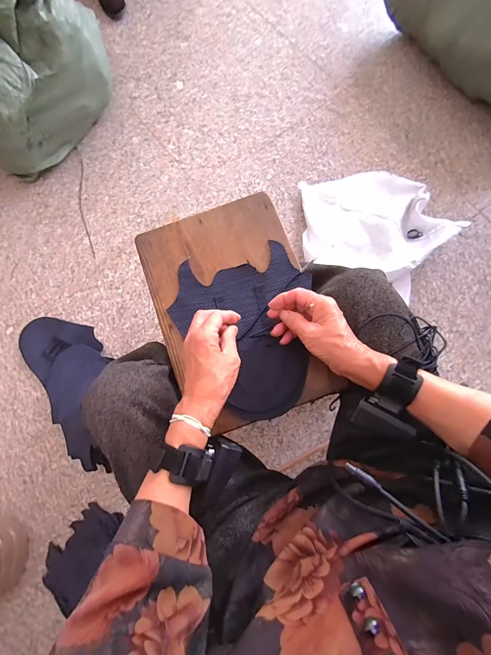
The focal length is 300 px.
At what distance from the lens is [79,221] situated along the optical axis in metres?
0.940

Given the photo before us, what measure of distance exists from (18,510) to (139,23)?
163.4 cm

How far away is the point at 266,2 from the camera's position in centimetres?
110.1

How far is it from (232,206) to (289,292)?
0.190 m

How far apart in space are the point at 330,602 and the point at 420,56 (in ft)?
4.742

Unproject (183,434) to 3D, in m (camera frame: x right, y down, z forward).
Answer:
(-0.063, 0.109, 0.303)

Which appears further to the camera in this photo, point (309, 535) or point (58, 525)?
point (58, 525)

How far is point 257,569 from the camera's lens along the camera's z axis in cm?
32.9

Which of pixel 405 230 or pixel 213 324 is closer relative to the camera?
pixel 213 324

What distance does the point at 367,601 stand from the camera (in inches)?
8.81

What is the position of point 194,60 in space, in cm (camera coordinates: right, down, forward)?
(-18.2, -94.7, 106.1)

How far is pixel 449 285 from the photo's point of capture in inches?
33.17

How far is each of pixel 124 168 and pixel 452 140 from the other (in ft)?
3.446

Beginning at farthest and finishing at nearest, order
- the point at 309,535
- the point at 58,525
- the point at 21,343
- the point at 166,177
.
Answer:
the point at 166,177
the point at 21,343
the point at 58,525
the point at 309,535

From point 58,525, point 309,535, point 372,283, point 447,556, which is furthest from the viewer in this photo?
point 58,525

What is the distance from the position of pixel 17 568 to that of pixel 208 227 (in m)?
0.902

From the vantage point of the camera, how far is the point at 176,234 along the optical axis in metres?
0.472

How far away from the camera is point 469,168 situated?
92.1cm

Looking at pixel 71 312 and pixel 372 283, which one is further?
pixel 71 312

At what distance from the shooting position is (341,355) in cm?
33.8

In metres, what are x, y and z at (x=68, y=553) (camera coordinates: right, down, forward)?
(-0.440, 0.560, 0.741)

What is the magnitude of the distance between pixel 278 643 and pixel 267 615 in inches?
0.85

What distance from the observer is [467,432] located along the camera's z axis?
296 millimetres
